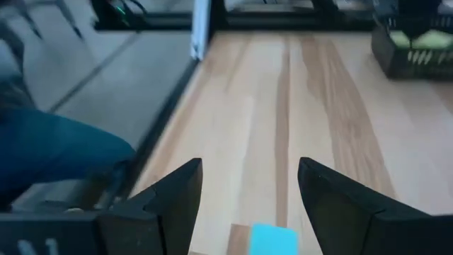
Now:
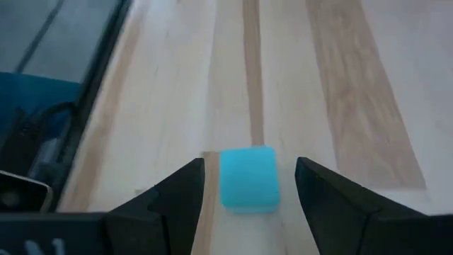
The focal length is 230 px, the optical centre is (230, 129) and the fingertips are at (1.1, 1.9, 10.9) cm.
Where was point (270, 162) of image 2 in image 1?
[292, 240]
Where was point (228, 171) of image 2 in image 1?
[256, 243]
